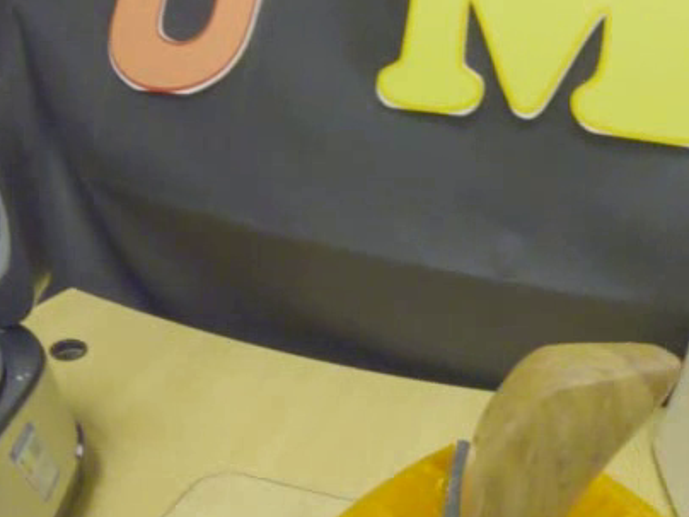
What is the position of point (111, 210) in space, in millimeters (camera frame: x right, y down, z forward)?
(-376, -81, 834)

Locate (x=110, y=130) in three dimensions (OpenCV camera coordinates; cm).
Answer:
(-37.1, -21.1, 78.8)

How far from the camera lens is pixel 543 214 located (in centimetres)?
52.8

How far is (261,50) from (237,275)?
0.327 metres

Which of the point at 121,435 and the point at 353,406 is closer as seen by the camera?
the point at 121,435

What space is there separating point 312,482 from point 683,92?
0.538 m

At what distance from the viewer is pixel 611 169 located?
0.482 m

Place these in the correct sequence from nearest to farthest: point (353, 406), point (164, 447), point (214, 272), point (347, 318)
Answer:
point (164, 447) → point (353, 406) → point (347, 318) → point (214, 272)

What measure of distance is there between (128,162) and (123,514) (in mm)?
553

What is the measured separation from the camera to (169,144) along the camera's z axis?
0.735m

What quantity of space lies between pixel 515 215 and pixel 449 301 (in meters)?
0.133

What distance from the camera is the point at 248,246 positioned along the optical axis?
71.5cm

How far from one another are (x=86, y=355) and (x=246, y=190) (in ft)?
1.104

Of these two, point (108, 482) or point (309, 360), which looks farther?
point (309, 360)

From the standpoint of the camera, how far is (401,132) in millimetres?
580

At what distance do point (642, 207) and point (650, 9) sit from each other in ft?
0.722

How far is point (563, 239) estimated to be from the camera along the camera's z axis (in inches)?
20.69

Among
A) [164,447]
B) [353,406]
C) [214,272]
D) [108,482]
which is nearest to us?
[108,482]

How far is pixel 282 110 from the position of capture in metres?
0.642

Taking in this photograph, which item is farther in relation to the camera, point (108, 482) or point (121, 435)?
point (121, 435)

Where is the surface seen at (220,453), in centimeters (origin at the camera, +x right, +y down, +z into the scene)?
(-13.4, 21.6, 52.3)

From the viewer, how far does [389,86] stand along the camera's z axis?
0.574 meters

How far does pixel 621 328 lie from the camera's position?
52.4 cm
